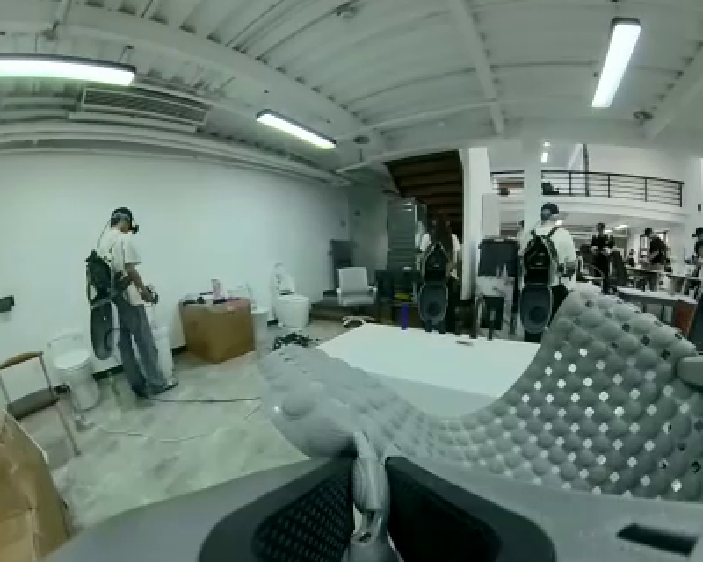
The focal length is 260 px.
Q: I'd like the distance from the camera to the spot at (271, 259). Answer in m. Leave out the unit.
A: 4.21
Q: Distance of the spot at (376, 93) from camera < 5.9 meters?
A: Yes
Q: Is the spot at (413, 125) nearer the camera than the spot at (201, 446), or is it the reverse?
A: spot at (201, 446)
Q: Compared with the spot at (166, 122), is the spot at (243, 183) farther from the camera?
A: Yes
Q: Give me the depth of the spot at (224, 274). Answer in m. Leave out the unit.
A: 3.55
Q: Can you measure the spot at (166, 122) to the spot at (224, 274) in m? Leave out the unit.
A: 2.00
